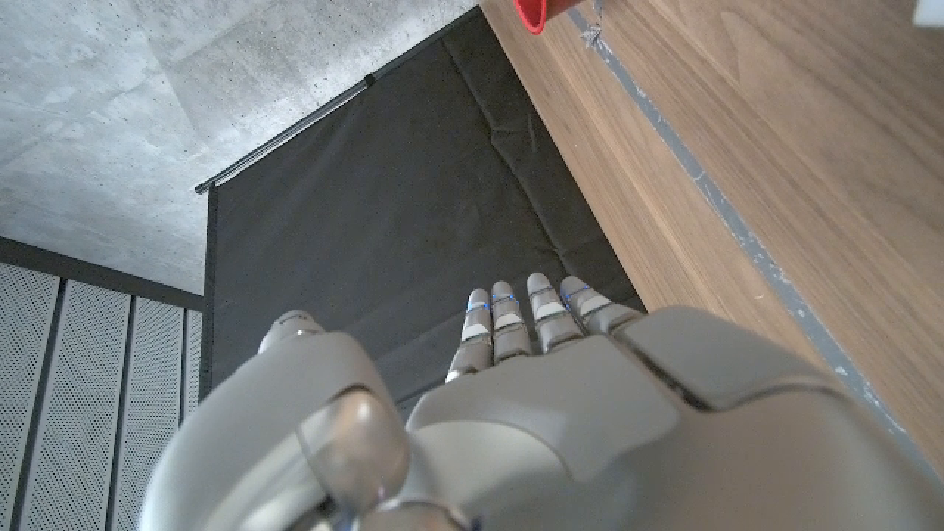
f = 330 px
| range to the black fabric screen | 70 cm |
